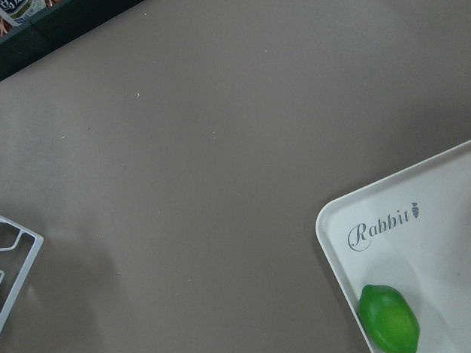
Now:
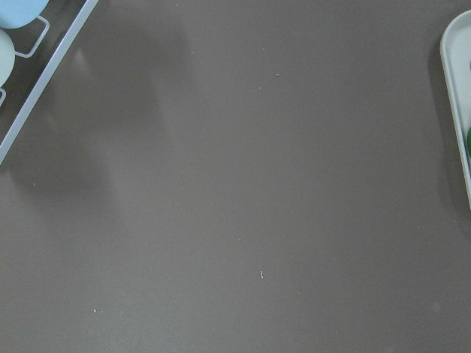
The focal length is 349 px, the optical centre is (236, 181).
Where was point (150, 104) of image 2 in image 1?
[89, 323]
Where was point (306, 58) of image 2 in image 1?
[211, 261]
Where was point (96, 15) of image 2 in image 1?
[41, 255]
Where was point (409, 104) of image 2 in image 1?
[306, 286]
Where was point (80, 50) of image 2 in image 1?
[30, 287]
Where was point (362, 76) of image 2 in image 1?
[260, 269]
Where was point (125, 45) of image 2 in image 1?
[65, 276]
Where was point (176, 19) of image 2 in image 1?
[102, 248]
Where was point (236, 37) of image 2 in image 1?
[152, 254]
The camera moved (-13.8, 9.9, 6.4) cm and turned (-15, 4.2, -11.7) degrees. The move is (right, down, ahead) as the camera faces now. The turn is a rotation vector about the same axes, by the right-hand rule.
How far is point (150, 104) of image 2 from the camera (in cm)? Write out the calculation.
In image 1: (89, 323)
Lens distortion: small
With the camera's turn undone = (89, 323) rotated by (15, -4.2, 11.7) degrees = (51, 195)
Disparity in x = 51 - 150 = -99 px
Pixels from centre = 51 - 236 = -185 px
Depth = (focal length * move right - pixels from centre * move ahead) / disparity = (349 * (-13.8) - (-185) * 6.4) / (-99) = (-4816.2 - (-1184)) / (-99) = -3632.2 / (-99) = 36.7 cm
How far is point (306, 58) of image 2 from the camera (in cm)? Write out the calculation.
In image 1: (211, 261)
Lens distortion: small
With the camera's turn undone = (211, 261) rotated by (15, -4.2, 11.7) degrees = (180, 160)
Disparity in x = 180 - 306 = -126 px
Pixels from centre = 180 - 236 = -56 px
Depth = (focal length * move right - pixels from centre * move ahead) / disparity = (349 * (-13.8) - (-56) * 6.4) / (-126) = (-4816.2 - (-358.4)) / (-126) = -4457.8 / (-126) = 35.4 cm
